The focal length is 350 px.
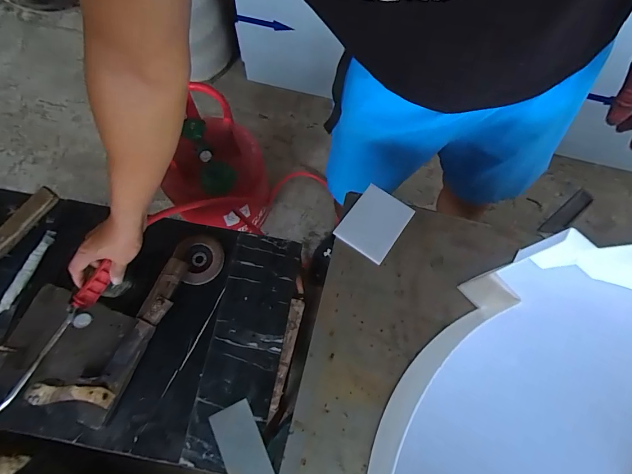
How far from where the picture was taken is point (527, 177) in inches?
27.68

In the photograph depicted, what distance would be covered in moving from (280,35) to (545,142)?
3.562ft

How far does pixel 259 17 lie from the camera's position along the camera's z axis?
1.222 metres

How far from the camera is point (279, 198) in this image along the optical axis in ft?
4.495

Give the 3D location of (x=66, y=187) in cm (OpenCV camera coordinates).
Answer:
(-93.5, -18.6, 131.6)

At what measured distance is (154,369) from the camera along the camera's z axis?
0.620 metres

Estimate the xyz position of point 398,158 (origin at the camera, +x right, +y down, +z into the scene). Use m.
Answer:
(0.149, -0.142, 0.631)

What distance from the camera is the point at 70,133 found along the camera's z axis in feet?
4.725

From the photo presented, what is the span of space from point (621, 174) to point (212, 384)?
1692mm

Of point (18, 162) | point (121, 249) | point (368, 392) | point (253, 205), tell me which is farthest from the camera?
point (18, 162)

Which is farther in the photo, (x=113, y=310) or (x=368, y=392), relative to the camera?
(x=113, y=310)

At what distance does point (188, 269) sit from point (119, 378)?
0.211 meters

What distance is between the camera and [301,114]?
4.842ft

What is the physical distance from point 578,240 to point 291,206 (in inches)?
40.96

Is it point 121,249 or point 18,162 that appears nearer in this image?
point 121,249

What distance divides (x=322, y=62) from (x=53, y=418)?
131.4 centimetres

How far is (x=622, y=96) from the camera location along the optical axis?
1.422 feet

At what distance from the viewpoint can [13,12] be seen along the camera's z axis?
1.682 m

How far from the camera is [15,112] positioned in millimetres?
1503

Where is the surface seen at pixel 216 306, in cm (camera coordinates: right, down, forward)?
(-18.6, 13.0, 65.4)

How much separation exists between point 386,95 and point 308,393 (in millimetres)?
441

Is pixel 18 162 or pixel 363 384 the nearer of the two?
pixel 363 384

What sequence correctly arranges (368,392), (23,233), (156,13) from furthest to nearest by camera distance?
(23,233), (368,392), (156,13)
